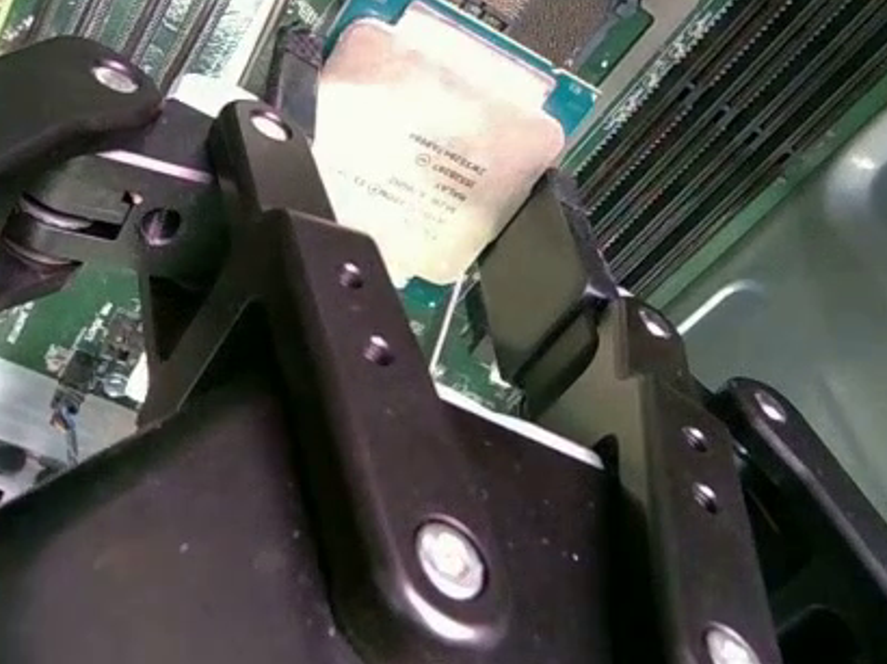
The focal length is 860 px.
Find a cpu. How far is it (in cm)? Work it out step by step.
Location: (448, 133)
Opposite edges: (316, 80), (523, 202)
Apparent size = √((523 − 316)² + (202 − 80)²) = 240 px
Real size ≈ 4.3 cm
Distance from the camera = focal length × real size ÷ apparent size = 860 × 4.3 ÷ 240 = 15.4 cm
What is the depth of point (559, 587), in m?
0.075
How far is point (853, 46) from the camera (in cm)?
17.5
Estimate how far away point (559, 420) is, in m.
0.116
